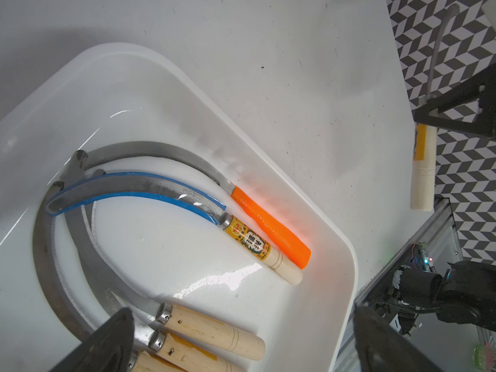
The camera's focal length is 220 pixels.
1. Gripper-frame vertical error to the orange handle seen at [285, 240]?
down 103 millimeters
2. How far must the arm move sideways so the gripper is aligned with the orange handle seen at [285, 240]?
right 71 millimeters
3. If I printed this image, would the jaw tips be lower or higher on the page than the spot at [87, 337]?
higher
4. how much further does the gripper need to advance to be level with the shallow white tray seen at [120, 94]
about 152 millimeters
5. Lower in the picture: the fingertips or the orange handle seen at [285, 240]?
the fingertips
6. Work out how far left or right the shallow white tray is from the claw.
left 101 millimeters
